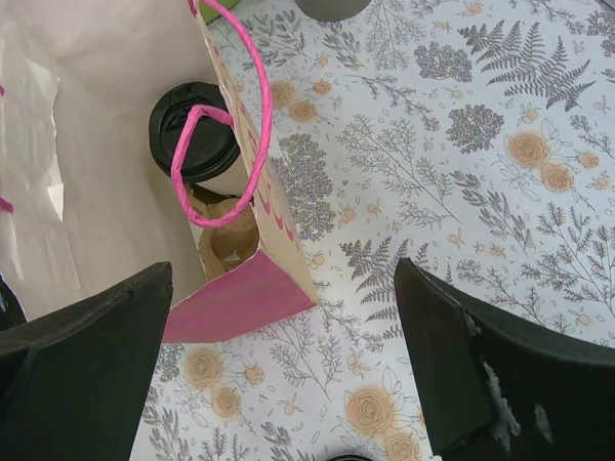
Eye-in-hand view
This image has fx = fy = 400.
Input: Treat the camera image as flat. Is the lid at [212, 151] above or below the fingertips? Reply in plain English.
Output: The lid at [212, 151] appears above the fingertips in the camera image.
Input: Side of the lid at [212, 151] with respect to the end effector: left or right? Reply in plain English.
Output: The lid at [212, 151] lies to the gripper's left.
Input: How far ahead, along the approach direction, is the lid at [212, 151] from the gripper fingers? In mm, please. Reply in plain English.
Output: In the gripper's forward direction, the gap from the tips to the lid at [212, 151] measures 170 mm.
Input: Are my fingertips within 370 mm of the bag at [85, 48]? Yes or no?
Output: yes
